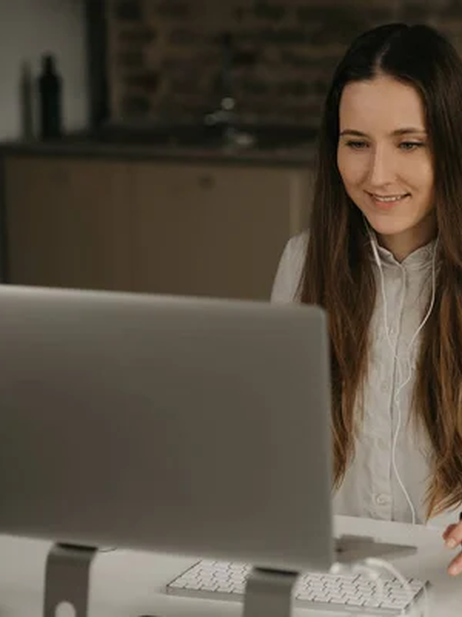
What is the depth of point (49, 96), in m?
4.855
